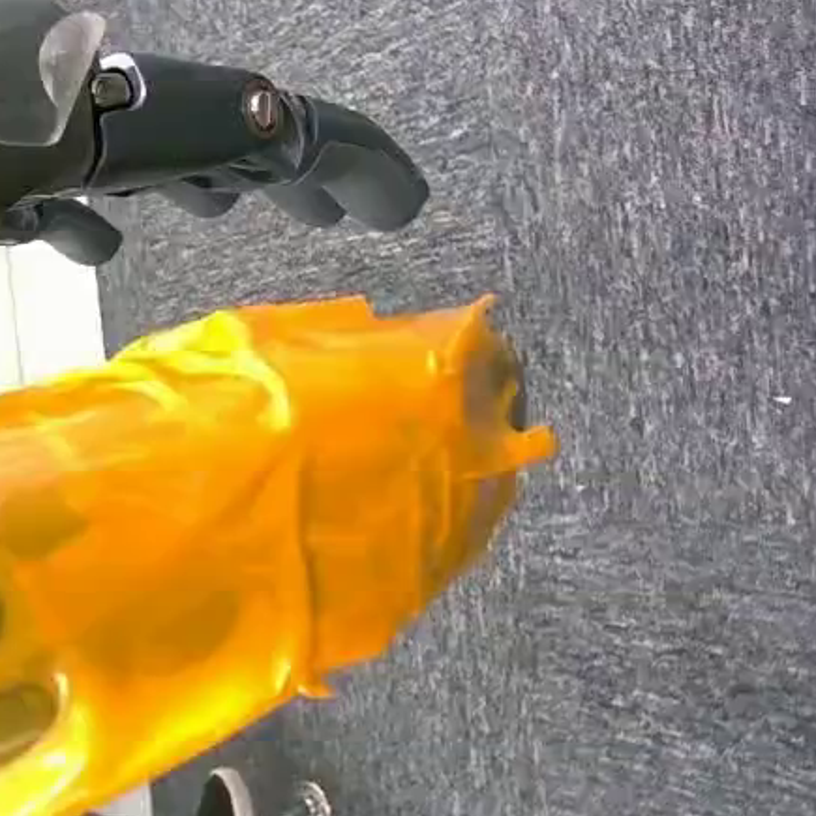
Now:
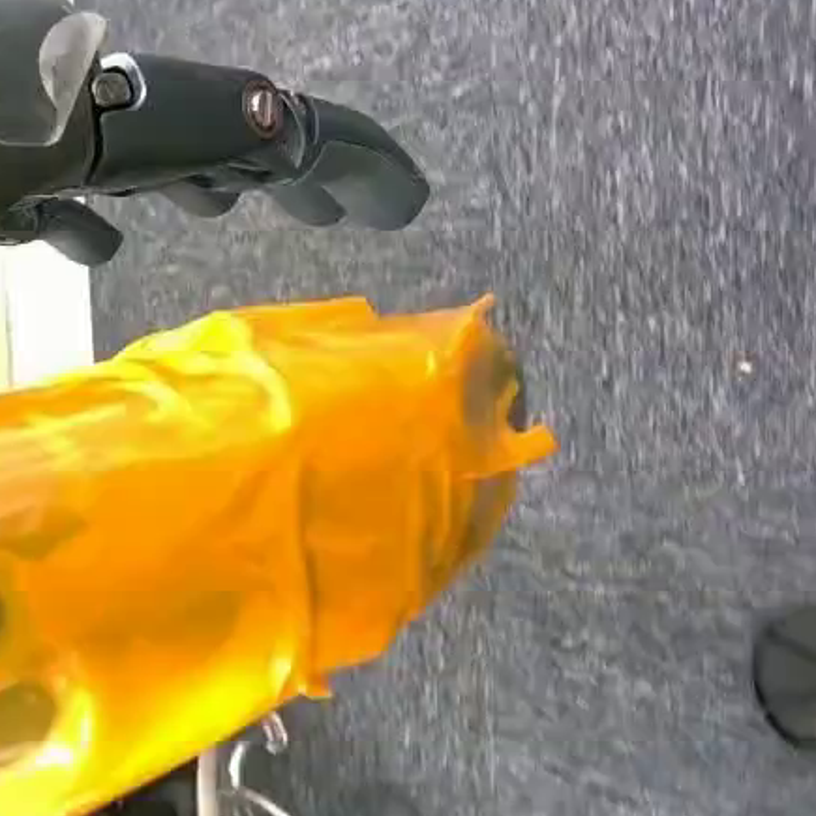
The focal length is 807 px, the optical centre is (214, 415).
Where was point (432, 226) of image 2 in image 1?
[441, 269]
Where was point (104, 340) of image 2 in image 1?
hidden
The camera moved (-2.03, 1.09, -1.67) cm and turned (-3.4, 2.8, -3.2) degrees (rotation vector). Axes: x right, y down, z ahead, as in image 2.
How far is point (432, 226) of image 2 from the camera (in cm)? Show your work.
In image 1: (441, 269)
Lens distortion: small
With the camera's turn undone = (441, 269) rotated by (3.4, -2.8, 3.2) degrees = (411, 233)
Parallax in x = 411 − 432 = -21 px
Pixels from centre = 411 − 214 = 197 px
Depth = (focal length × move right − pixels from centre × move ahead) ÷ parallax = (807 × (-2.03) − 197 × (-1.67)) ÷ (-21) = (-1638.21 − (-328.99)) ÷ (-21) = -1309.22 ÷ (-21) = 62.3 cm
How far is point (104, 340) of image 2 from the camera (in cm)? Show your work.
In image 1: hidden, so can't triangulate
Depth ≈ 92.2 cm
